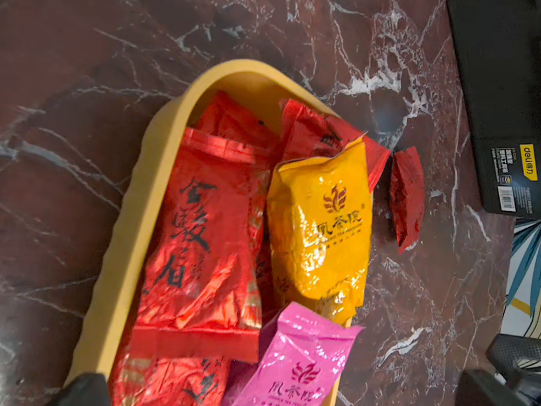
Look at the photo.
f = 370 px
Query: Suppose the red sachet at (409, 183) and the pink sachet at (277, 392) were shifted, keeping their distances from the camera, so it looked straight through both. Which would be in front, the pink sachet at (277, 392) or the red sachet at (409, 183)?
[A] the red sachet
[B] the pink sachet
Result: [B] the pink sachet
Query: Would choosing the red sachet at (409, 183) be an error if the request was for whichever of the red sachet at (409, 183) and the pink sachet at (277, 392) is further left in the image?
[A] yes
[B] no
Result: [A] yes
Query: Would the horizontal pixel coordinate of the centre be larger than that of the red sachet at (409, 183)?
[A] yes
[B] no
Result: [B] no
Query: A rope from the camera is just long enough to reach the red sachet at (409, 183). Would it reach the pink sachet at (277, 392) too?
[A] yes
[B] no
Result: [A] yes
